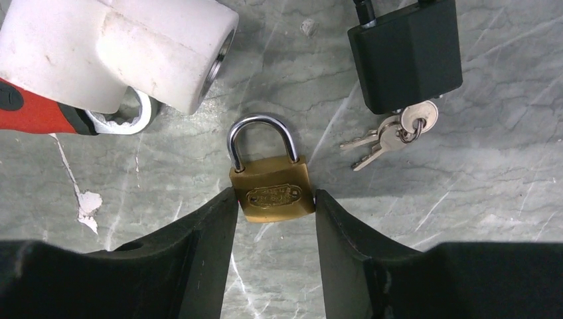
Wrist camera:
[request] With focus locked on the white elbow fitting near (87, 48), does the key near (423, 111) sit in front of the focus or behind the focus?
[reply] Behind the focus.
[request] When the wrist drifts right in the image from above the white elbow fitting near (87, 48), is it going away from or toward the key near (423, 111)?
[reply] Toward.
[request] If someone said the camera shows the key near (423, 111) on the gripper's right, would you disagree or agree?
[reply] Agree.
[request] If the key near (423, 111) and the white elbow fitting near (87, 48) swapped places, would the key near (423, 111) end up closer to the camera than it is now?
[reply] Yes.
